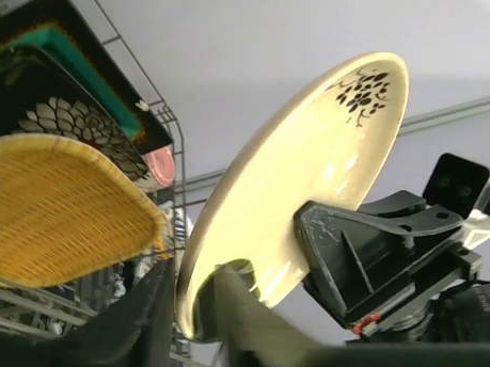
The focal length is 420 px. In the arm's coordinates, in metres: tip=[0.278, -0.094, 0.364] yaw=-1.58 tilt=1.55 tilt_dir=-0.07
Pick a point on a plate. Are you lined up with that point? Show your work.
Plate: at (321, 152)
Spot straight below the gripper: (195, 271)
Offset right in the picture ≈ 0.041 m
Offset up in the picture ≈ 0.078 m
Picture right, in the arm's axes = (cos(yaw), sin(yaw)) = (cos(-1.58), sin(-1.58)) = (-0.009, -1.000)
Picture up, in the arm's axes = (-sin(yaw), cos(yaw)) = (1.000, -0.009)
Move = offset right × picture right + offset up × picture up = 0.041 × (-0.009, -1.000) + 0.078 × (1.000, -0.009) = (0.078, -0.042) m
Target = tip + move = (0.278, -0.094) + (0.078, -0.042) = (0.356, -0.136) m
Length of the move = √(0.078² + (-0.042)²) = 0.089 m
Lined up (within 0.02 m)? 0.089 ≥ 0.02, so no
